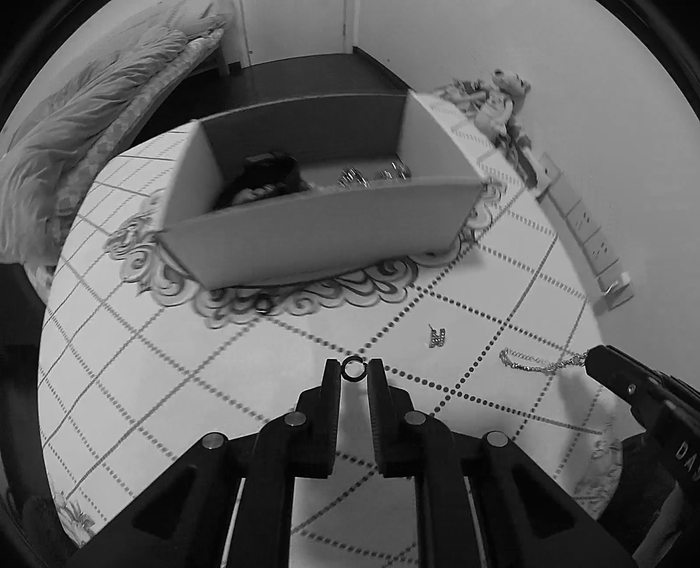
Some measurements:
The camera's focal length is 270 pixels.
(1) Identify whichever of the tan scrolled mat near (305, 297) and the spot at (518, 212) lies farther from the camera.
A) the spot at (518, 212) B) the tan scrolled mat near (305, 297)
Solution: A) the spot at (518, 212)
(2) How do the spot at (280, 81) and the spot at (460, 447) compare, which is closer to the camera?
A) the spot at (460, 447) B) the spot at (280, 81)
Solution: A) the spot at (460, 447)
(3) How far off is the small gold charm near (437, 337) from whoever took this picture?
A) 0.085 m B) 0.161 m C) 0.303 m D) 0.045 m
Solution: B) 0.161 m
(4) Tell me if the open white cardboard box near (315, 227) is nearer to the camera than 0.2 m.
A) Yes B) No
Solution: A) Yes
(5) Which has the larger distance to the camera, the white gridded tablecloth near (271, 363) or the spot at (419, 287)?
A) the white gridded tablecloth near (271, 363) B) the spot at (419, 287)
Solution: B) the spot at (419, 287)
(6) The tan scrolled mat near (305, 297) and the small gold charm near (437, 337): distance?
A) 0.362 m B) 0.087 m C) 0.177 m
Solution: B) 0.087 m
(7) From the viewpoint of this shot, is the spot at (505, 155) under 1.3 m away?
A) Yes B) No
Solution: A) Yes
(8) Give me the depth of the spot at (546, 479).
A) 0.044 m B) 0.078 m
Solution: A) 0.044 m
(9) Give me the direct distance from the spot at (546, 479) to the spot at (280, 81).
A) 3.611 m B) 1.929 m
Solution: B) 1.929 m
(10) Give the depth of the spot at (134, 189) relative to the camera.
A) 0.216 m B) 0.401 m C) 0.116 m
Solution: A) 0.216 m
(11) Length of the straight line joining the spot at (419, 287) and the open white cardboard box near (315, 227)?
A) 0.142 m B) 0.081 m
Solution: B) 0.081 m
